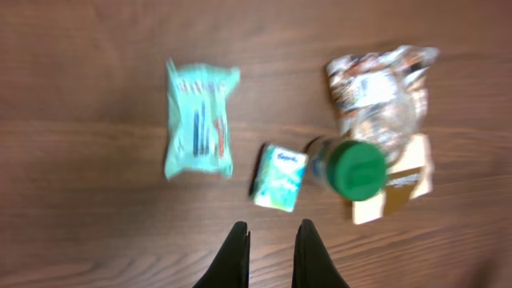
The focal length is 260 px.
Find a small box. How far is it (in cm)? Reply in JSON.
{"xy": [279, 176], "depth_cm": 31.5}
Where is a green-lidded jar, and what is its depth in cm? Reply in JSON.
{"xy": [357, 166], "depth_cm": 27.9}
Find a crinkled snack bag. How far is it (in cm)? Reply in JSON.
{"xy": [384, 95], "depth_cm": 33.8}
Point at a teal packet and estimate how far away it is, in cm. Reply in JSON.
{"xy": [200, 120], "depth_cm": 29.1}
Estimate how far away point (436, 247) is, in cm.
43.0
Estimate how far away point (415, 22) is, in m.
0.375
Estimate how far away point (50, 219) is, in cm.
28.7
